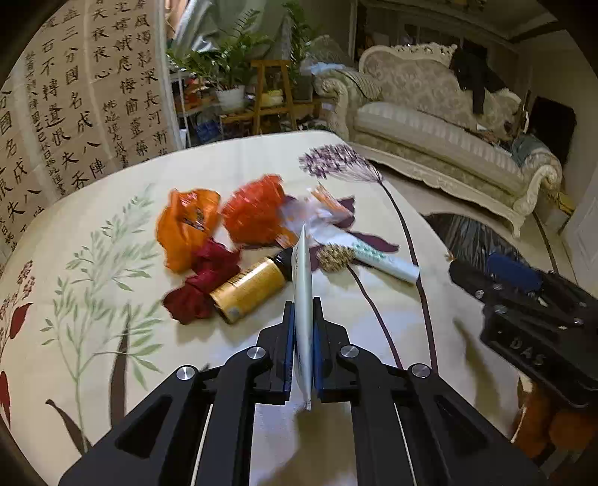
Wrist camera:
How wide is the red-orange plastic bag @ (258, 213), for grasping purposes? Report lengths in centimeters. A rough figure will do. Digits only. 5
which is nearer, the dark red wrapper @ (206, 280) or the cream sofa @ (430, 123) dark red wrapper
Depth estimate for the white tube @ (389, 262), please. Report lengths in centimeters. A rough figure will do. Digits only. 17
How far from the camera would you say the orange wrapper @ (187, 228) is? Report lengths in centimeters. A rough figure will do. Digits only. 17
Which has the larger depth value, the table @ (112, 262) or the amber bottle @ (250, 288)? table
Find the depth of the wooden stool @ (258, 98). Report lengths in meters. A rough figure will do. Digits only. 0.95
